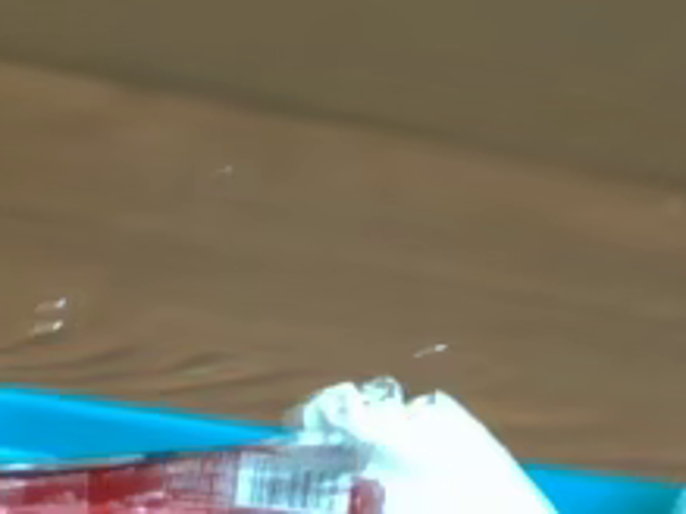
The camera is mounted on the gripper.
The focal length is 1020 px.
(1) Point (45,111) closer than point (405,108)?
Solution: yes
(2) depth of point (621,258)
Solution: That's 568 millimetres.
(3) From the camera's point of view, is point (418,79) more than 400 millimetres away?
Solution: yes
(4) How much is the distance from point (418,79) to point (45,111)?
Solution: Roughly 225 millimetres.
